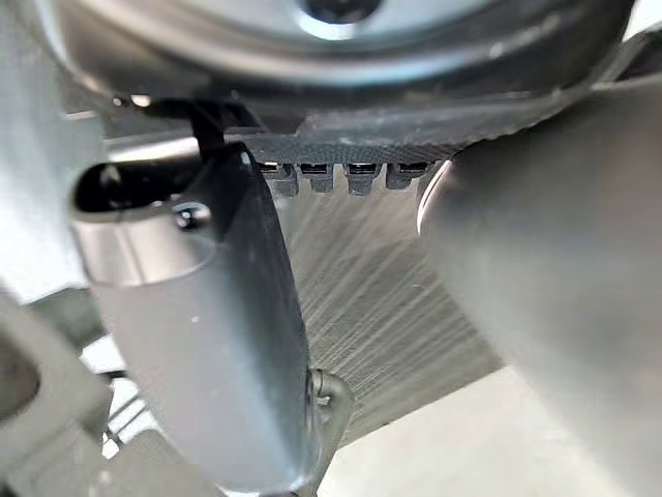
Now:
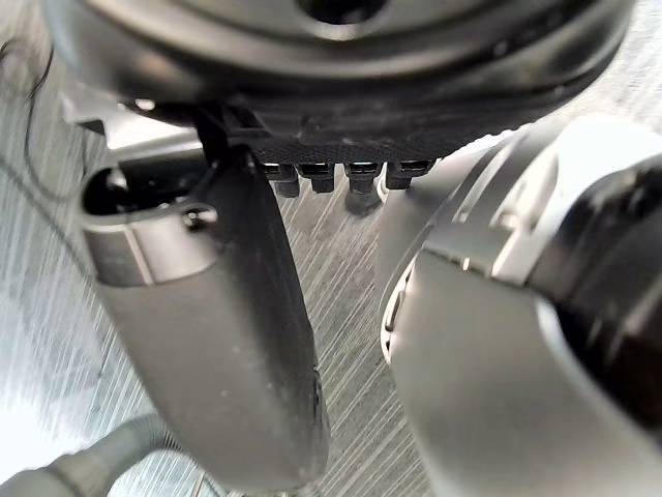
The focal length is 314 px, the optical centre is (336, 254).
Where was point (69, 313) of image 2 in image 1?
hidden
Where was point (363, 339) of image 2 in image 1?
[361, 250]
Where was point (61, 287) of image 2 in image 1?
hidden
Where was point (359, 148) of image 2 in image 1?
on the gripper
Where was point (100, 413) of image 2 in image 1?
hidden
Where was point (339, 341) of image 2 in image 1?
[340, 249]
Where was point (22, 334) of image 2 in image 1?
hidden
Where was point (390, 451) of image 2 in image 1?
[374, 346]
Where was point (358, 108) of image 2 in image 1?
on the gripper
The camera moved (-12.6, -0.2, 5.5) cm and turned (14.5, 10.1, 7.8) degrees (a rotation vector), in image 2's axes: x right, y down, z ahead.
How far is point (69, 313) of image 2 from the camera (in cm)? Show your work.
Same point in image 1: hidden, so can't triangulate
Depth by eye ≈ 88.8 cm
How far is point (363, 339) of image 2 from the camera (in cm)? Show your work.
Same point in image 1: (361, 250)
Lens distortion: small
With the camera's turn undone = (361, 250) rotated by (-14.5, -10.1, -7.8) degrees = (310, 331)
Disparity in x = 310 - 363 = -53 px
Pixels from centre = 310 - 336 = -26 px
Depth = (focal length * move right - pixels from centre * move ahead) / disparity = (314 * (-12.6) - (-26) * 5.5) / (-53) = (-3956.4 - (-143)) / (-53) = -3813.4 / (-53) = 72.0 cm
